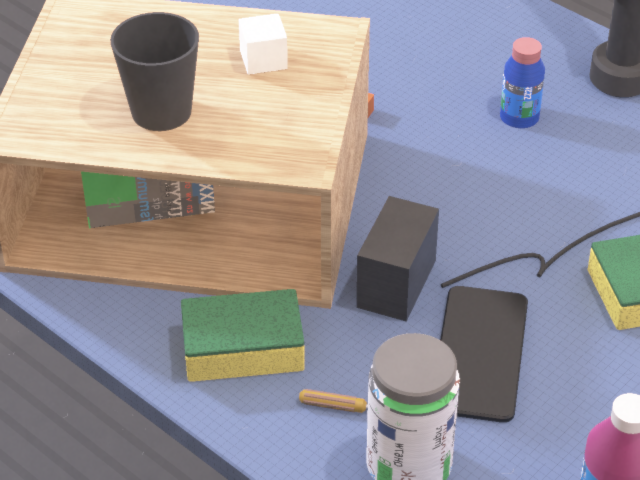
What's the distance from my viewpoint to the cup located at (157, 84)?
Its depth is about 1.44 metres.
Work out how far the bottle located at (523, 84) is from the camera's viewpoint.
Its depth is about 1.69 metres.
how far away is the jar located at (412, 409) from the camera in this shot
It's roughly 1.30 metres from the lens.
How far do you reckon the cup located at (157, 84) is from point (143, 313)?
roughly 0.23 metres
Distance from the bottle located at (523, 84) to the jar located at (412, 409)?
That's roughly 0.52 metres.
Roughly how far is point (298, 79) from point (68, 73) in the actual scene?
About 0.22 metres.
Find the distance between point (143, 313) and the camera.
The camera is 1.54 metres from point (143, 313).
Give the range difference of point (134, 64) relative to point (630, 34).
I'd say -0.30 metres.
